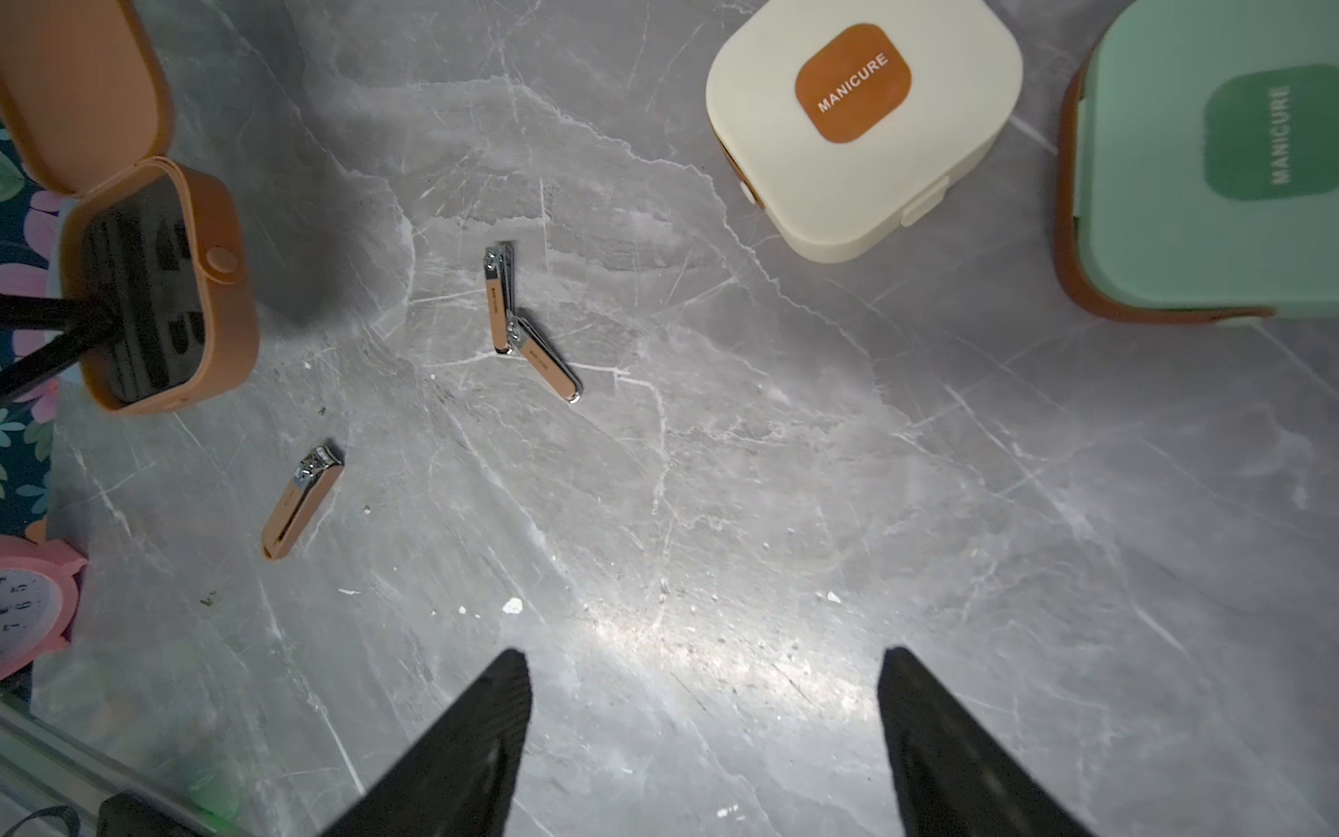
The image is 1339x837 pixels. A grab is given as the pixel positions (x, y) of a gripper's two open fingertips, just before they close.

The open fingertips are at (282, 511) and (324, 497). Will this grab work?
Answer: No

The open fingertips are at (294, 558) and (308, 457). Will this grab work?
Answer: No

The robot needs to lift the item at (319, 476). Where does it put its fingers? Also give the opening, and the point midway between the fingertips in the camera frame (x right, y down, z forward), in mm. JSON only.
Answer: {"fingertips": [[283, 475], [327, 529]], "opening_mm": 52, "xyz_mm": [-252, 57, 313]}

